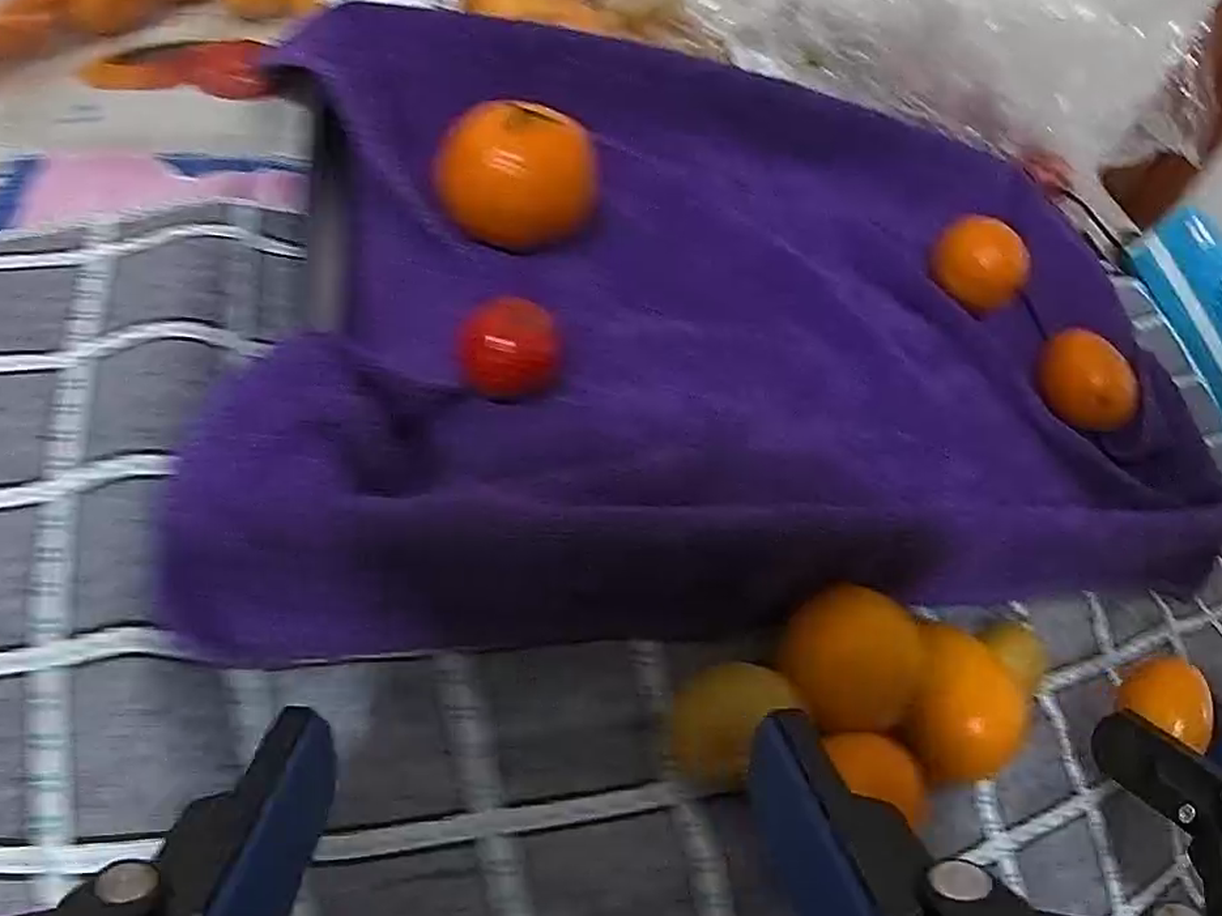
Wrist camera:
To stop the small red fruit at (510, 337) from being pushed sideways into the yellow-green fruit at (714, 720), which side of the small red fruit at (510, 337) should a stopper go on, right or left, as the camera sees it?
right
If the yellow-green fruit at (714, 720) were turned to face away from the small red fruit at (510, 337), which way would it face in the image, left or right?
right
